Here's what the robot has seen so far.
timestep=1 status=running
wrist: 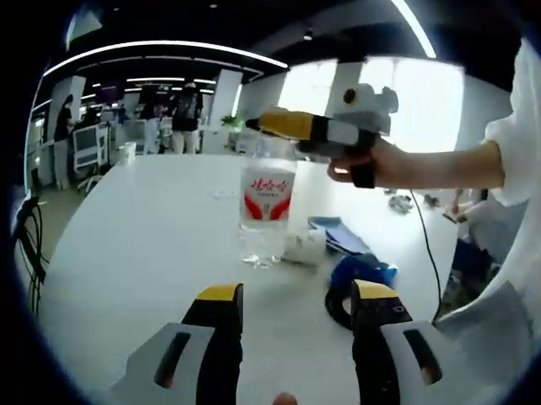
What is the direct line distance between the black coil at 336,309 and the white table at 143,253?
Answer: 33.5 cm.
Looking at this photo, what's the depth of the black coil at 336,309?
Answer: 22.6 cm.
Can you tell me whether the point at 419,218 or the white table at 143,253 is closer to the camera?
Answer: The white table at 143,253.
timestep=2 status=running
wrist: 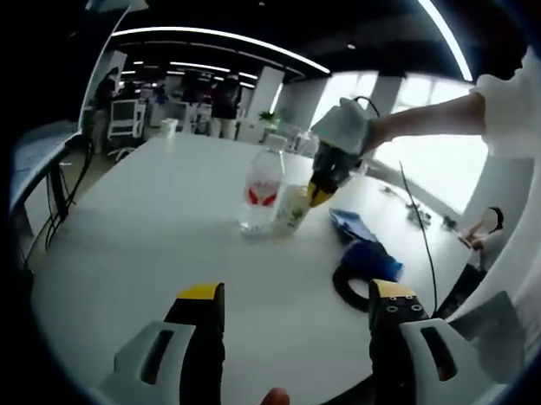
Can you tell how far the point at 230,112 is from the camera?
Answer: 250.6 cm.
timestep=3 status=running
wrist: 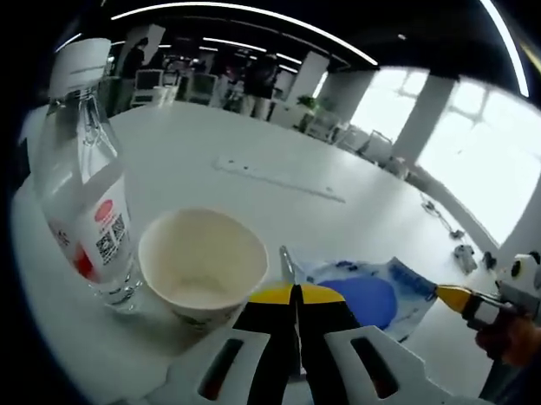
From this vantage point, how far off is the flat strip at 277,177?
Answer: 37.8 cm.
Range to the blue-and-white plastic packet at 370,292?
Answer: 16.8 cm.
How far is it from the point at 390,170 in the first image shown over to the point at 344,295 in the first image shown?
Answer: 20.9 cm.
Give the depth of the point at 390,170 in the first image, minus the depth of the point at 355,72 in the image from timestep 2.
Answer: -276.6 cm.
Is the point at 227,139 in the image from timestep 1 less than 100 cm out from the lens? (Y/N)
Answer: N.
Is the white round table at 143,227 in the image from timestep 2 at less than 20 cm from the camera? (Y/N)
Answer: N.
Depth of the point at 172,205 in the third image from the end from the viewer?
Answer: 43.3 cm.
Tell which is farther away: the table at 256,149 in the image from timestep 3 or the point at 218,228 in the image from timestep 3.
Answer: The table at 256,149 in the image from timestep 3.
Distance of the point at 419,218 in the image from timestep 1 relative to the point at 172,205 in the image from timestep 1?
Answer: 106.1 cm.
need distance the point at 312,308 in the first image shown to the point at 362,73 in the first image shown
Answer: 335.7 cm.
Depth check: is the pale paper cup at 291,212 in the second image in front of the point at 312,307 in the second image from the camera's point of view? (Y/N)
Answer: N.
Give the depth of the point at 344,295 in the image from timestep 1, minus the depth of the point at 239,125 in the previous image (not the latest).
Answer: -274.4 cm.
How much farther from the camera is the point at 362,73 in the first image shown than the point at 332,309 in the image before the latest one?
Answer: 198.2 cm.
